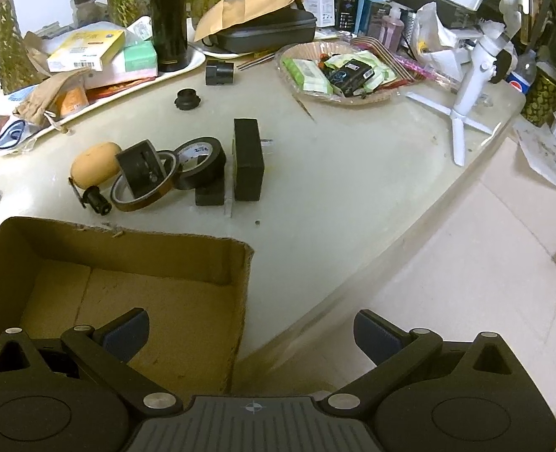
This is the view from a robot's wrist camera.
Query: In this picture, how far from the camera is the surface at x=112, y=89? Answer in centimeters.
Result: 45.7 cm
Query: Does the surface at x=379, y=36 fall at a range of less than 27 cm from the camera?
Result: No
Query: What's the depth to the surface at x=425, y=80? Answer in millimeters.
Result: 593 mm
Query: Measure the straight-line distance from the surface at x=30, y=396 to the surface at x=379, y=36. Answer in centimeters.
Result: 83.8 cm
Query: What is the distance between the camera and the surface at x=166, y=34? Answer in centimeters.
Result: 45.5 cm
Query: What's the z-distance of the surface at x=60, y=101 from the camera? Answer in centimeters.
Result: 37.2 cm
